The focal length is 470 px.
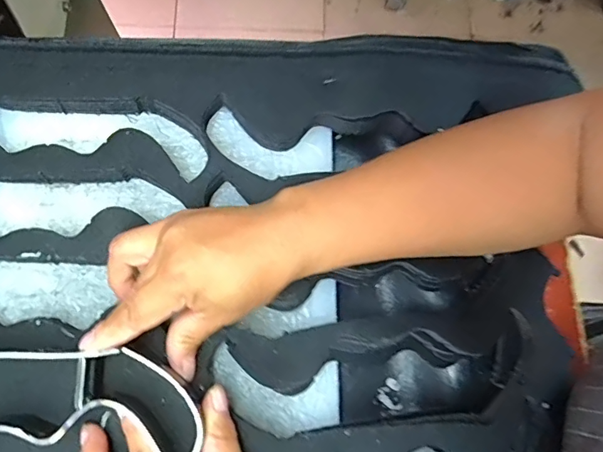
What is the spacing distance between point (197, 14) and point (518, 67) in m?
1.361

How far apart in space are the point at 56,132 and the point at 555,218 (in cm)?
36.4

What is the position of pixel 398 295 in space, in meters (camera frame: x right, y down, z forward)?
(0.077, 0.055, 0.393)

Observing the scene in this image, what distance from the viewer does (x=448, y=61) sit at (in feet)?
1.217

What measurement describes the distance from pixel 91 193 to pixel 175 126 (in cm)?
8.3

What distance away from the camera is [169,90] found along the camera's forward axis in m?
0.344

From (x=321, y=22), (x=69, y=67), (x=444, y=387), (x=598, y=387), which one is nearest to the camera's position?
(x=598, y=387)

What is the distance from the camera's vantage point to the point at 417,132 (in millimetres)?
356

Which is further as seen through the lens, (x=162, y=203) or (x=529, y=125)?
(x=162, y=203)

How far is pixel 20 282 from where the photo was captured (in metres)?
0.338

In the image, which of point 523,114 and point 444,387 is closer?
point 523,114

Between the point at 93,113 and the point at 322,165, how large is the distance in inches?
7.33

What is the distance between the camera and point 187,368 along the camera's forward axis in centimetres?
31.2

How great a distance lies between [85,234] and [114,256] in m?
0.040

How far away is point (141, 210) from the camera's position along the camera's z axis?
1.162 feet

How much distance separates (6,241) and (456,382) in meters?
0.346

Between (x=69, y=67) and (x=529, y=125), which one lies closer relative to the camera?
(x=529, y=125)

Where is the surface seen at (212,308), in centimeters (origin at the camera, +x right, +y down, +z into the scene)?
(-5.4, 4.8, 28.3)

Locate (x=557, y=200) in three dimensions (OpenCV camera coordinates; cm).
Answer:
(15.5, -1.7, 29.7)

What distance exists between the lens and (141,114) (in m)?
0.360

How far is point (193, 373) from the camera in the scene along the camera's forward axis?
12.38 inches

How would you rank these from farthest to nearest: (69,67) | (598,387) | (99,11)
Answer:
(99,11)
(69,67)
(598,387)

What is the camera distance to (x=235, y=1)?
158.5 cm
